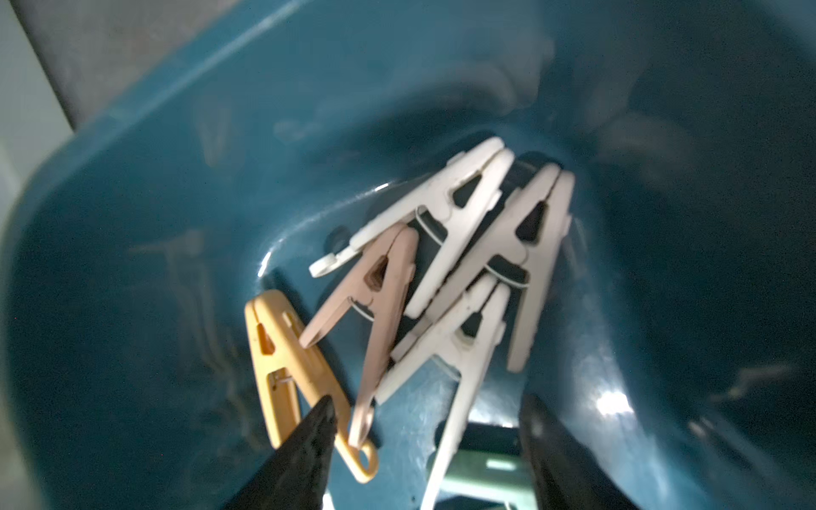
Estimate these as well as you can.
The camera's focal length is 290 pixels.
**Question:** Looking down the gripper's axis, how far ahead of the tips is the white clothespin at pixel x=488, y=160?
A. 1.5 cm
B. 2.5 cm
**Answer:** B.

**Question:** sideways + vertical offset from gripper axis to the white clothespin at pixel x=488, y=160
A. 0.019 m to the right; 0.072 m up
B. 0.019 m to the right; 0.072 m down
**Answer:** A.

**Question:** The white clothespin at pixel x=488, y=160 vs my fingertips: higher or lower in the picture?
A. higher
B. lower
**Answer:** A.

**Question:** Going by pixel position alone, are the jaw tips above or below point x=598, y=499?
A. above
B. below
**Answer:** A.

